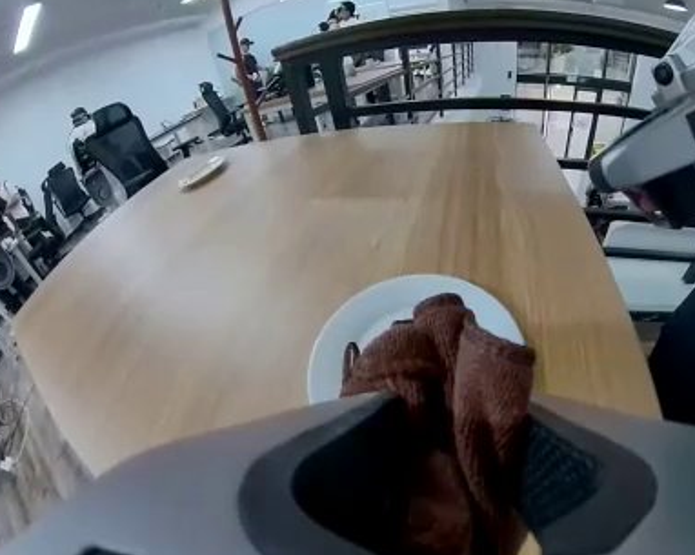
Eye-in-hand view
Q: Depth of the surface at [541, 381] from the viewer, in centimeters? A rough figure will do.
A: 15
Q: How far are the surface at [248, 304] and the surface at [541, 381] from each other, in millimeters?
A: 277
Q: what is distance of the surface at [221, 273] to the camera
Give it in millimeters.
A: 356
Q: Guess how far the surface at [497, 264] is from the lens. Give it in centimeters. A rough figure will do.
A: 22
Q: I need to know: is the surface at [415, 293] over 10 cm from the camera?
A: yes
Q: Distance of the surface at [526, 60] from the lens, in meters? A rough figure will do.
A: 3.24
